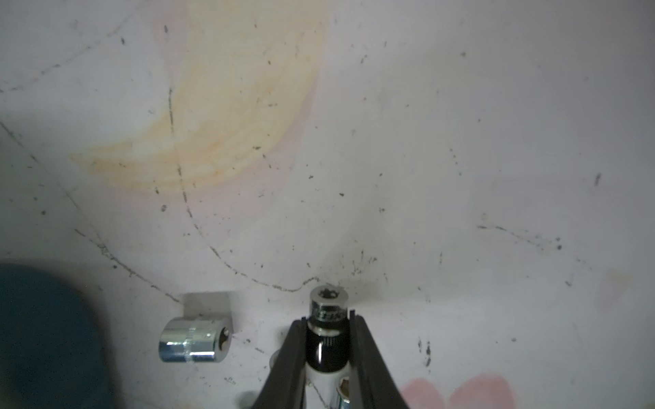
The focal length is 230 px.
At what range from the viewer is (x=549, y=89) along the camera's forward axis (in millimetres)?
96

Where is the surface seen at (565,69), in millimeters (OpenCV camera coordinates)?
(100, -50, 94)

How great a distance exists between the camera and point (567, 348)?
111 millimetres

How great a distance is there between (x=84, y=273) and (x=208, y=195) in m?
0.078

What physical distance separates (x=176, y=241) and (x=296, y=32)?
10.5 centimetres

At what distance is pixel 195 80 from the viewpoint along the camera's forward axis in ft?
0.332

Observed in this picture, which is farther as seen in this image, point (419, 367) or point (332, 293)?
point (419, 367)

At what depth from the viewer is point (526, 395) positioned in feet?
0.377

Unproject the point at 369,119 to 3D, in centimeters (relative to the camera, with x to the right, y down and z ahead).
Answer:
(2.0, -3.3, 10.0)

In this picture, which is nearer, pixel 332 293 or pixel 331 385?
pixel 332 293

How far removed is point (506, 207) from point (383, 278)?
0.063 metres

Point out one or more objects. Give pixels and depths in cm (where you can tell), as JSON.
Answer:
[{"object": "socket", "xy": [326, 301], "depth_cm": 8.7}, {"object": "storage box", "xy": [46, 336]}]

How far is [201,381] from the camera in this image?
0.122 meters

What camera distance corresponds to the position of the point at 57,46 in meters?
0.102

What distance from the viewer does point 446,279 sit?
0.357ft

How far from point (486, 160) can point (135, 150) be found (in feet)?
0.522

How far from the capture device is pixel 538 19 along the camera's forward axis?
0.092 metres
